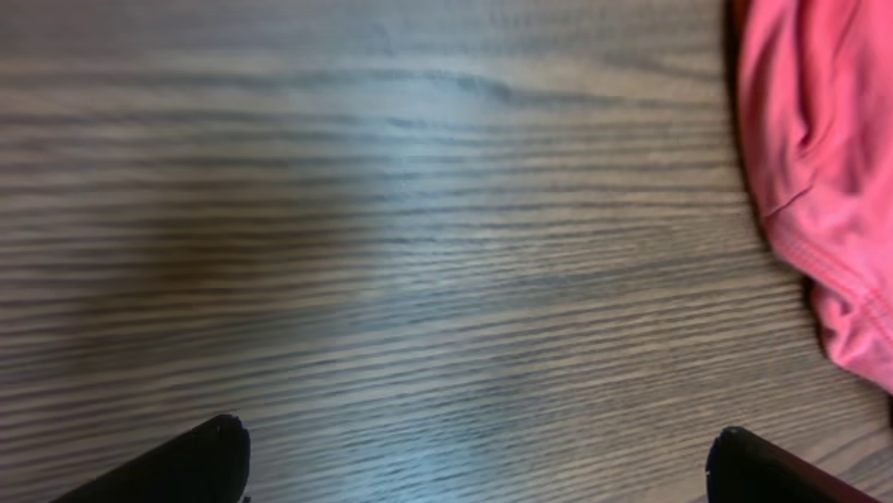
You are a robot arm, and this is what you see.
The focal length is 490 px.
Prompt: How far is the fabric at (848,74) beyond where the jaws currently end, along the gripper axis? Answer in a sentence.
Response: The forward distance from the fingertips along the gripper's pointing direction to the fabric at (848,74) is 13.1 cm.

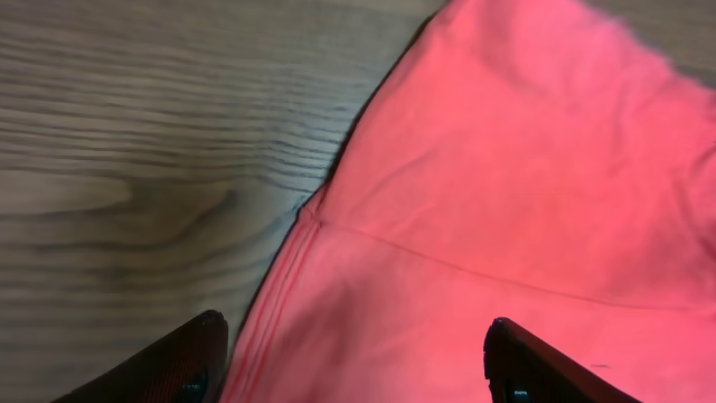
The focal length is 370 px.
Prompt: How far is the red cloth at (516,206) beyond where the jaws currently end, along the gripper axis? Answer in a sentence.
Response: The forward distance from the fingertips along the gripper's pointing direction to the red cloth at (516,206) is 9.3 cm.

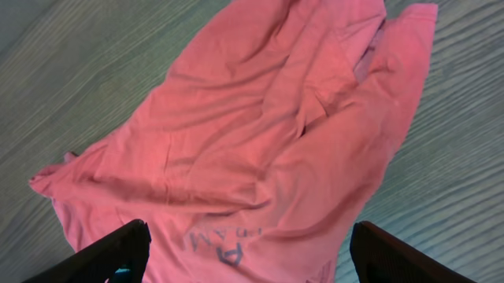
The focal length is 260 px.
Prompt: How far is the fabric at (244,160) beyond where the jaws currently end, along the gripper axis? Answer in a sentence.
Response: The forward distance from the fingertips along the gripper's pointing direction to the fabric at (244,160) is 22.3 cm.

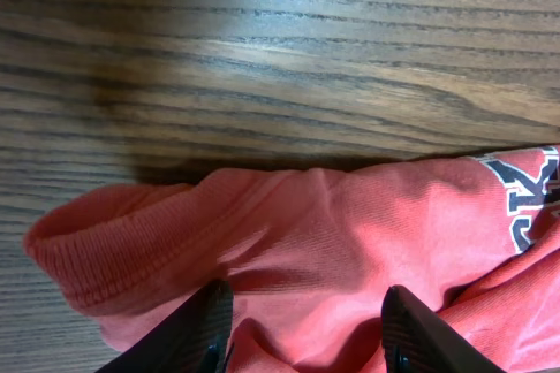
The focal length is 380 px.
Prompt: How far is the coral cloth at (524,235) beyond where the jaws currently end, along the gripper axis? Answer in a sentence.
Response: The forward distance from the fingertips along the gripper's pointing direction to the coral cloth at (524,235) is 5.0 cm.

